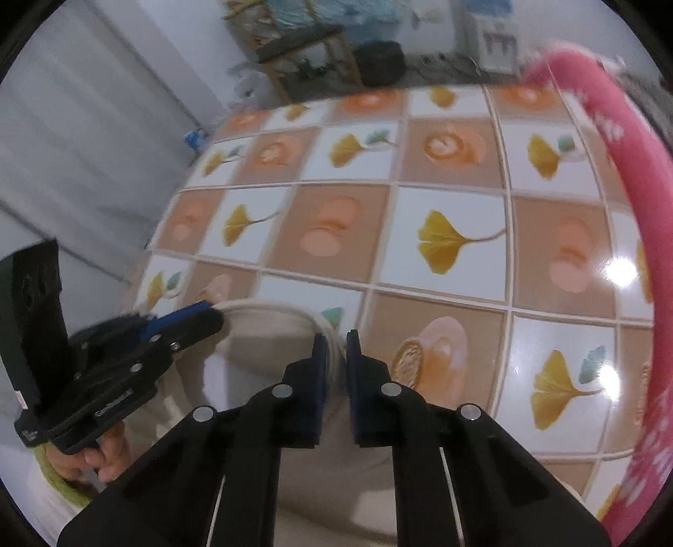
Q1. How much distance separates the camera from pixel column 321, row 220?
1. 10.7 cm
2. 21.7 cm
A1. 2

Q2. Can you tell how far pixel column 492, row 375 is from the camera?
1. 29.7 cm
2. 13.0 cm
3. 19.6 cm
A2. 2

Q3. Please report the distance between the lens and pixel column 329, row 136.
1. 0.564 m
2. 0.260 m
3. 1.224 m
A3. 2

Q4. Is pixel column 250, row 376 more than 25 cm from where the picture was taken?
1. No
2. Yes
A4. 1

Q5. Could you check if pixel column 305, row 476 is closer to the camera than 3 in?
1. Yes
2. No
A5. 2

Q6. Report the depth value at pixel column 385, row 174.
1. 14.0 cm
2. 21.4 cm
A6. 2

